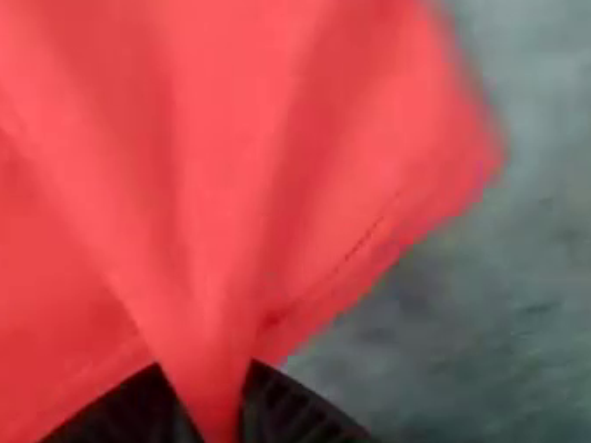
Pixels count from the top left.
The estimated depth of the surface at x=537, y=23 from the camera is 7.7 in.
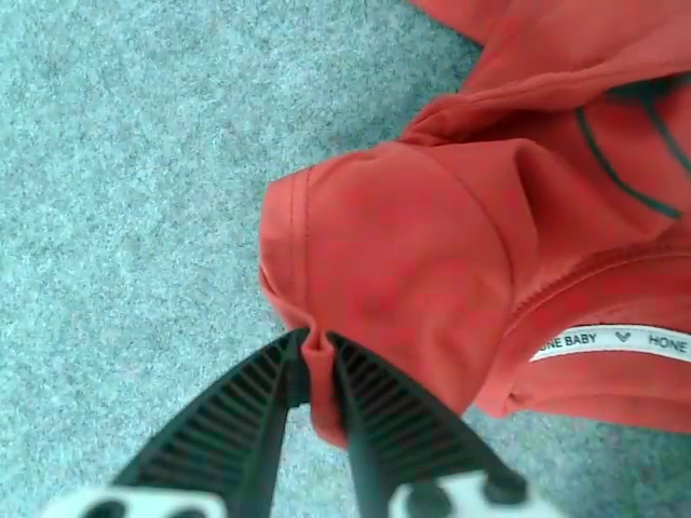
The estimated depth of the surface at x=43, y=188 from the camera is 9.8 in.
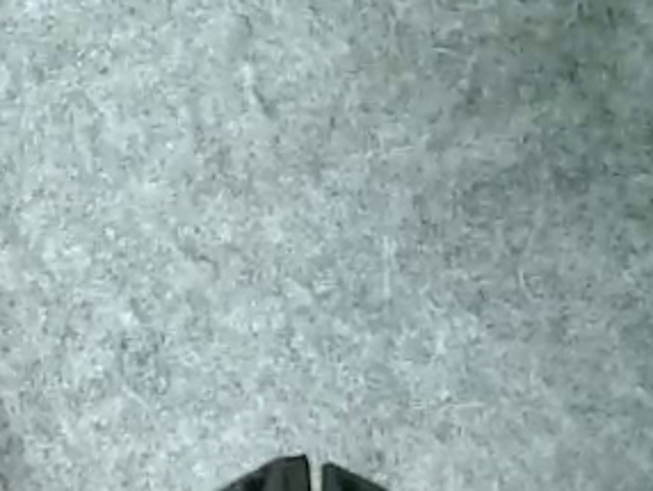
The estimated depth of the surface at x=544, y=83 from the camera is 10.0 in.
